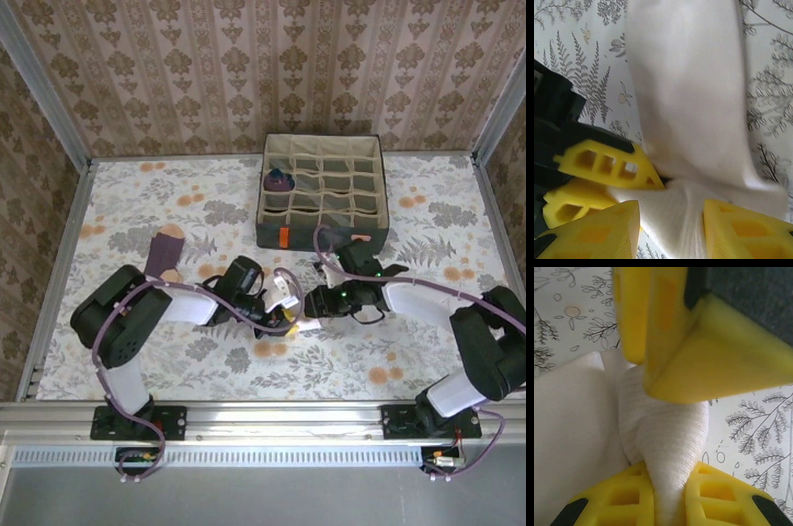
depth of the white sock seen at (689, 91) (centimetres): 13.0
lateral correction for the white sock seen at (689, 91): right
